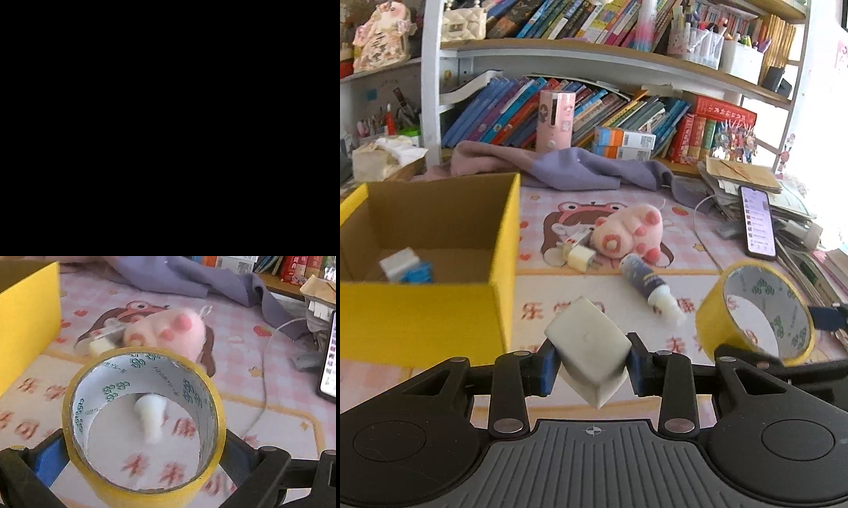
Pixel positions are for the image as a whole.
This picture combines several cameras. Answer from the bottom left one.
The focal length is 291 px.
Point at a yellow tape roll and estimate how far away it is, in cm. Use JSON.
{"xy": [143, 429], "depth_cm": 30.4}
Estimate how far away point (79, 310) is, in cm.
50.3
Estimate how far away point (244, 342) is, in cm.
46.2
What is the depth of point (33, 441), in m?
0.28
